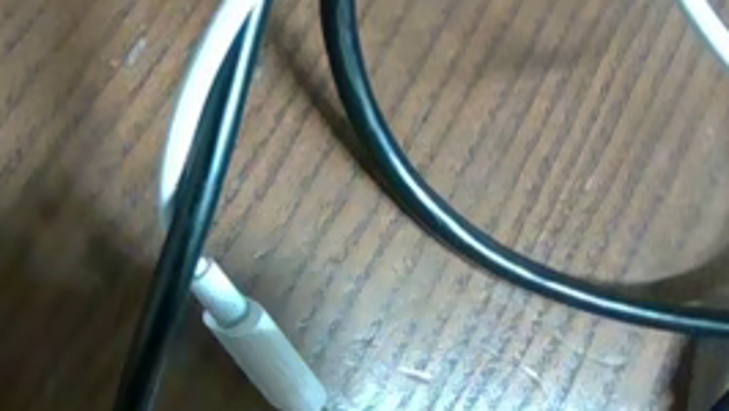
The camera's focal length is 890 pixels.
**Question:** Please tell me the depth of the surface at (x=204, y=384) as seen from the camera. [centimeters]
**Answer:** Depth: 11.8 cm.

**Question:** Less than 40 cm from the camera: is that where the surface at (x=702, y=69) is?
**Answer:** yes

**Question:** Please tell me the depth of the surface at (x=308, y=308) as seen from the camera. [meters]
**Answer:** It's roughly 0.126 m from the lens.

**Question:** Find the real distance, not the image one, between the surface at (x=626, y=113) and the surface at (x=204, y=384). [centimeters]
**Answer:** Looks like 8.5 cm.

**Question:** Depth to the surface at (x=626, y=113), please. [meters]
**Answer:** Around 0.155 m.

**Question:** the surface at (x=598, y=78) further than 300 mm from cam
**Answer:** no

